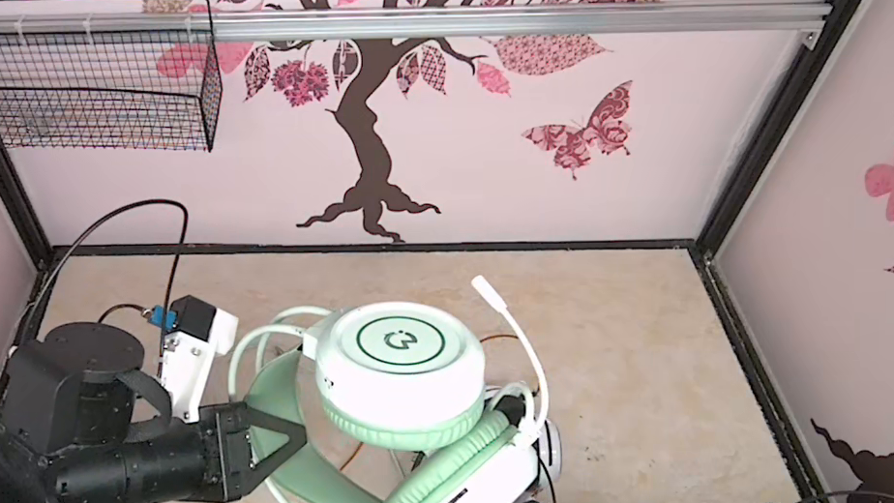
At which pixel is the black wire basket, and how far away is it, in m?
(165, 95), 0.825 m
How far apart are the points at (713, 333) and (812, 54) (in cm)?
42.1
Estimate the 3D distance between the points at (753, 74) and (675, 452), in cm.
57.4
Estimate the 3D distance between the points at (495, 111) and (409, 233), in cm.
26.3
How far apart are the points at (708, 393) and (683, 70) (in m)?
0.483
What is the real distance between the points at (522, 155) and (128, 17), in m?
0.632
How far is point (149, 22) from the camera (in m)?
0.928
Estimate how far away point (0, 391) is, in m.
1.107
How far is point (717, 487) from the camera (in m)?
0.955
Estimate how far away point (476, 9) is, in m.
0.947
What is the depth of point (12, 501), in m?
0.383
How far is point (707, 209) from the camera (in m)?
1.233
